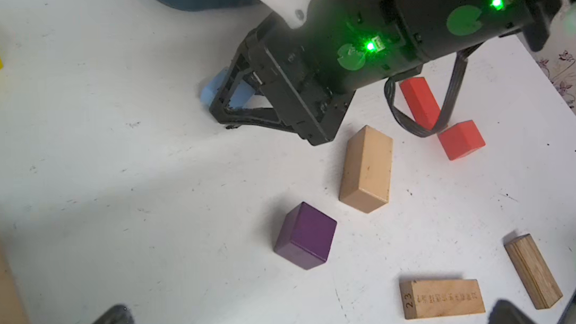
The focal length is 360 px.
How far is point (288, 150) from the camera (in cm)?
29.4
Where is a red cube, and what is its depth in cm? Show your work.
Position in the image: (462, 139)
Edge pixels: (444, 148), (478, 130)
Size in pixels = √((478 − 444)² + (148 − 130)²) = 38 px
Real size ≈ 3.9 cm
Depth = focal length × real size ÷ size in pixels = 360 × 3.9 ÷ 38 = 36.9 cm
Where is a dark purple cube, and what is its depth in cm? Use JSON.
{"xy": [306, 232], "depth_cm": 23.8}
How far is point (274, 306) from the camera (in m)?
0.23
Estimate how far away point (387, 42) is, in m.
0.16
